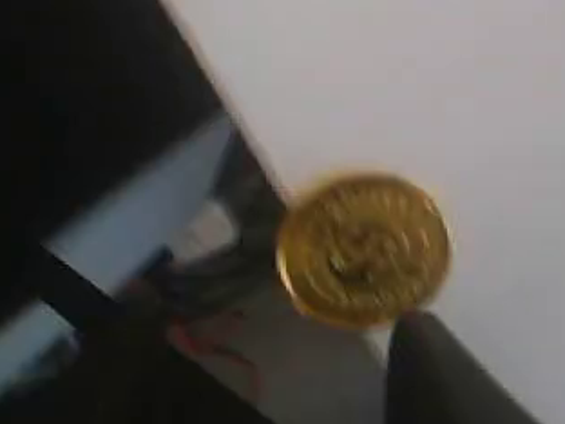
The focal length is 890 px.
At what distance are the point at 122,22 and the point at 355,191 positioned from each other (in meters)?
0.055

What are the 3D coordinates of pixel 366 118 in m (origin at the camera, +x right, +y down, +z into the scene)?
(0.016, -0.018, 0.169)

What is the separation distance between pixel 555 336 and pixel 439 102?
0.055 m

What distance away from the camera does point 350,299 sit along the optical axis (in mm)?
179

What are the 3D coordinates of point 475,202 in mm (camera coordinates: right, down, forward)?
(38, -2, 175)

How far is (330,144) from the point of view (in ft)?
0.560

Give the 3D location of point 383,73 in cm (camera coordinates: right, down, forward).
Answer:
(1.9, -2.6, 16.7)

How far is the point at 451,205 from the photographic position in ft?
0.575

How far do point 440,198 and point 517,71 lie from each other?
0.092ft

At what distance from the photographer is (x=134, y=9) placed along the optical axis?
0.534 ft

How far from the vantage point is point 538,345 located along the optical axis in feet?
0.607

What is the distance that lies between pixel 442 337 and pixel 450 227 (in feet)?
0.238

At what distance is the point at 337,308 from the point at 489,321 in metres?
0.031

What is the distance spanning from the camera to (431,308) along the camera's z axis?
182 mm

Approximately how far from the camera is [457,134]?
0.560ft

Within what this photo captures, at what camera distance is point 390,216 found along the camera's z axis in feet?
0.571

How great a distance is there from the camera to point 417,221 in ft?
0.573

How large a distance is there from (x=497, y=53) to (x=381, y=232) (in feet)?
0.133
